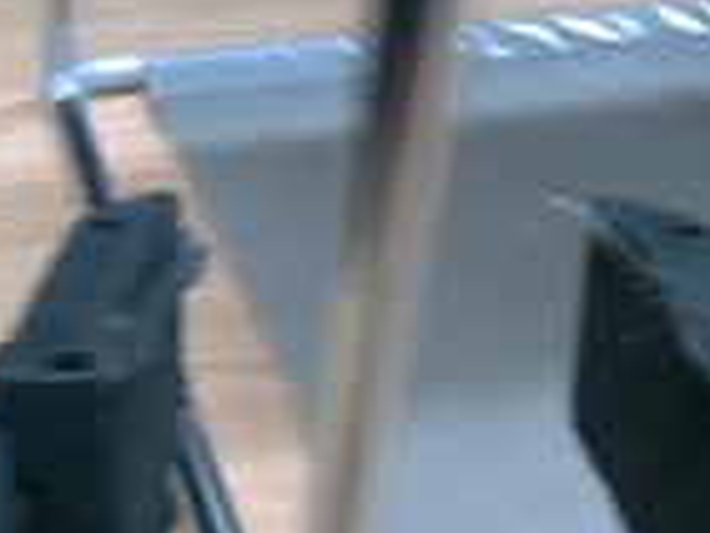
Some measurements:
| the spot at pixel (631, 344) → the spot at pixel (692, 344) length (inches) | 0.4 |
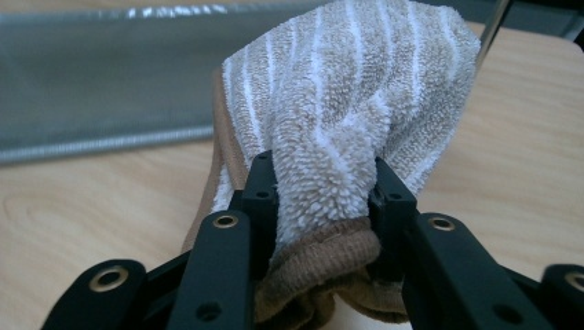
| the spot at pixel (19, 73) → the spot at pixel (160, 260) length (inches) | 10.4 |
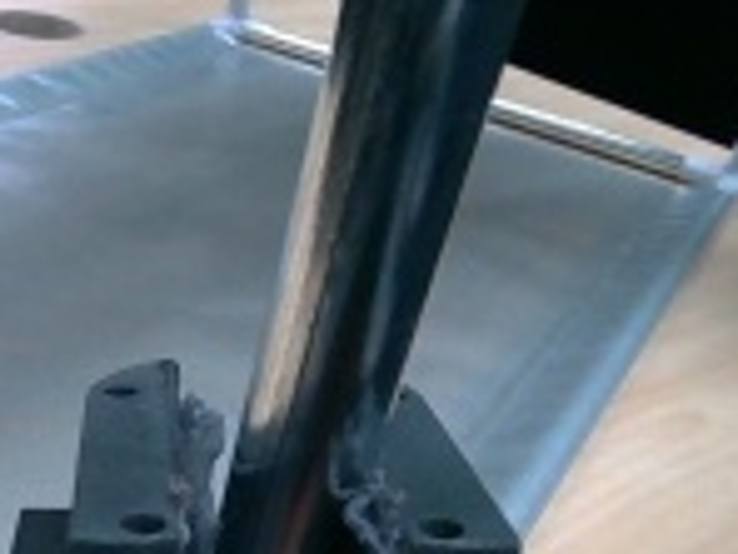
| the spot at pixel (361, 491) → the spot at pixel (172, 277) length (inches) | 10.0 |
